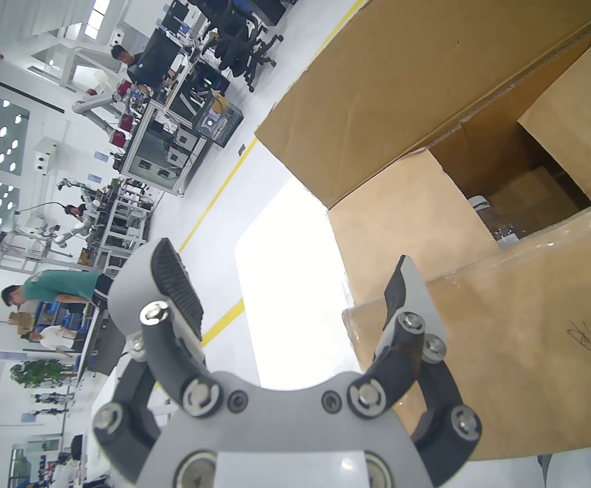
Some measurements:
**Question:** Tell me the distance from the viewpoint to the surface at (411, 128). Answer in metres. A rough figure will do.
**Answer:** Its depth is about 0.21 metres.

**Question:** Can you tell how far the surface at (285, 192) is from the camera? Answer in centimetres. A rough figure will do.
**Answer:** Roughly 62 centimetres from the viewpoint.

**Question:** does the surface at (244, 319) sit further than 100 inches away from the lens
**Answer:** no

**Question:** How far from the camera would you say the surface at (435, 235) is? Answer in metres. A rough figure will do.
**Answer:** Estimated at 0.18 metres.

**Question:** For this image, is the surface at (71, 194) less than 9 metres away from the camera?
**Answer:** yes

